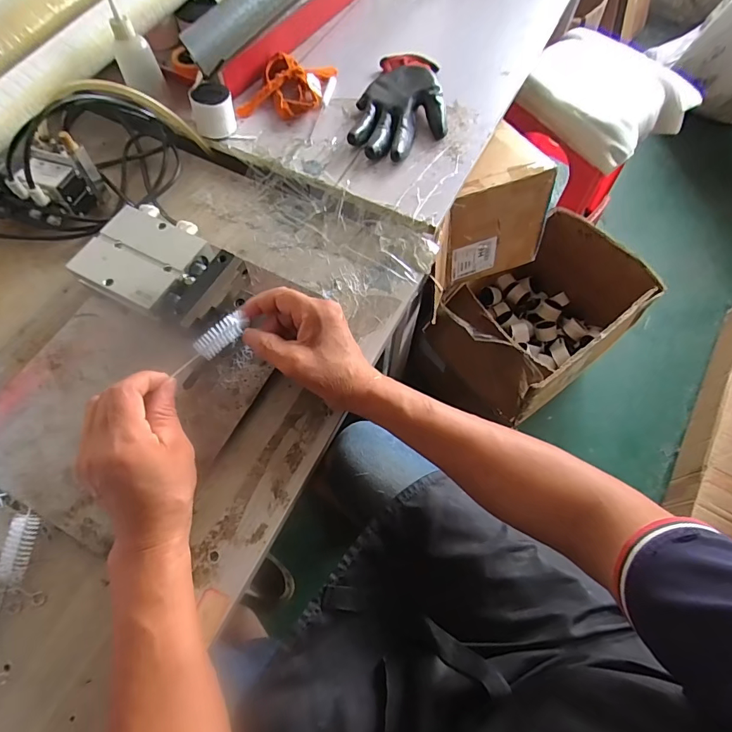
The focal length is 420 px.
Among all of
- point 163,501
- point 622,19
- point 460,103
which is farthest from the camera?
point 622,19

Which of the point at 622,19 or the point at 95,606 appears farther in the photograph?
the point at 622,19

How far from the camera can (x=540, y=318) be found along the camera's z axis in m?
1.157

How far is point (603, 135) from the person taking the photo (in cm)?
95.4

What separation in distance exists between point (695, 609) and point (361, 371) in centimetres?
27.4

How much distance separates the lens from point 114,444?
0.299 meters

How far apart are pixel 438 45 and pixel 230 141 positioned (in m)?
0.381

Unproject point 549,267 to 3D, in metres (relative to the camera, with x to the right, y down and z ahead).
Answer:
(0.502, -0.269, 1.161)

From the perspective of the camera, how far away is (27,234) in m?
0.522

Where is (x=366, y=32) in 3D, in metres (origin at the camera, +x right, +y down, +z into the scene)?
(0.002, -0.532, 0.677)

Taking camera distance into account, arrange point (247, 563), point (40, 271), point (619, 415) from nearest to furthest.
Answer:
1. point (247, 563)
2. point (40, 271)
3. point (619, 415)

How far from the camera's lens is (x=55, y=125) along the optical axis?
0.464 meters

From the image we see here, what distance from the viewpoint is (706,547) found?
0.272m

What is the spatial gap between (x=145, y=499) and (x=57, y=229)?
399 mm

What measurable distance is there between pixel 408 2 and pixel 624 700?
94.9 centimetres

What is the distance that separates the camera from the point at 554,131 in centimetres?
101.9

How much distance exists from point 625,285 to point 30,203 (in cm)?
110.0

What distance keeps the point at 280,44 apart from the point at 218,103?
20.9 cm

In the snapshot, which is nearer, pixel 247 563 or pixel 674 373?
pixel 247 563

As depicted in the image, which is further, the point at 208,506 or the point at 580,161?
the point at 580,161

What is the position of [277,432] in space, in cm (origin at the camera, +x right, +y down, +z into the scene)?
(-8.7, 6.5, 41.8)

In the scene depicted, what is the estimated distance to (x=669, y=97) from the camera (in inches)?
39.95

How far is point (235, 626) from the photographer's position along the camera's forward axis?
880 millimetres
